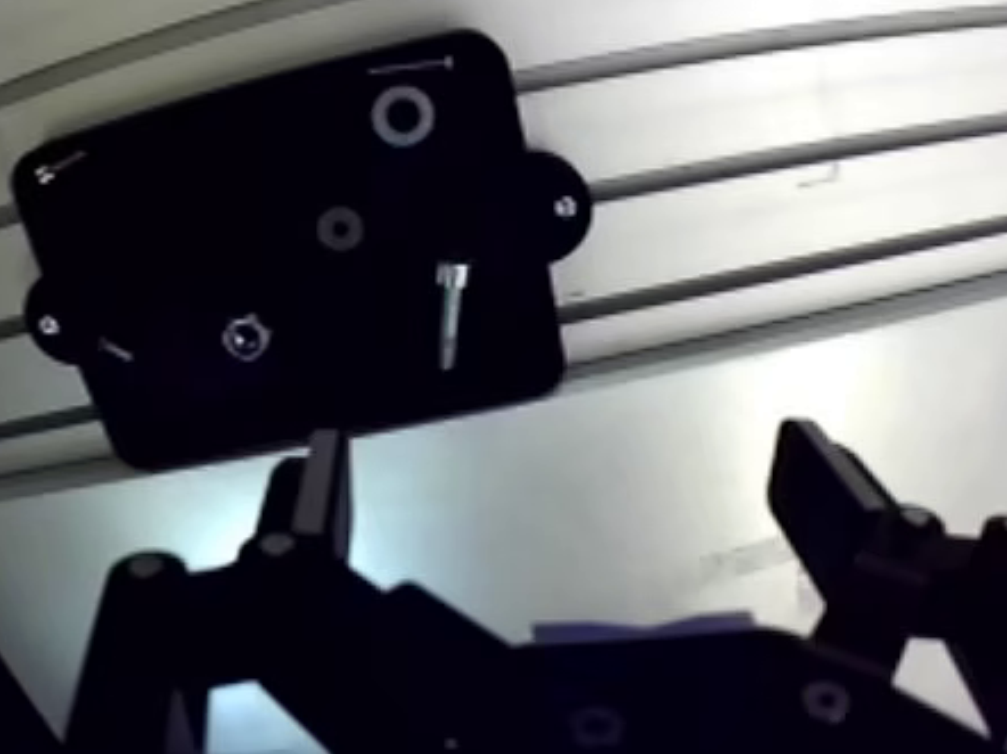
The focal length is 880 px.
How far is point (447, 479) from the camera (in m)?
0.388
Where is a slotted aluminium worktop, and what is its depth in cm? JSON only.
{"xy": [866, 165], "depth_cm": 33.3}
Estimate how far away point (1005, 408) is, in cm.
37.1
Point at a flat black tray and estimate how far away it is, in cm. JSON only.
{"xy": [206, 187], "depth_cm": 33.4}
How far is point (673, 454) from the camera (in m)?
0.381
